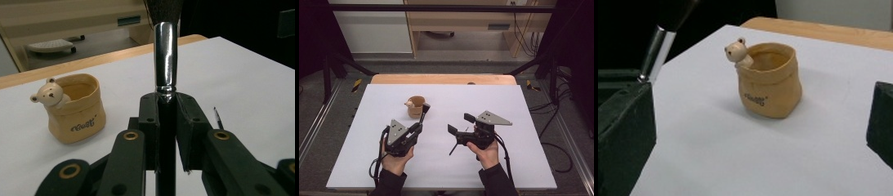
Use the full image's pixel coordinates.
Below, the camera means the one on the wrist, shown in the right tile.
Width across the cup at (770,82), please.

Roughly 0.077 m

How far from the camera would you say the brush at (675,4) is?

Roughly 0.171 m

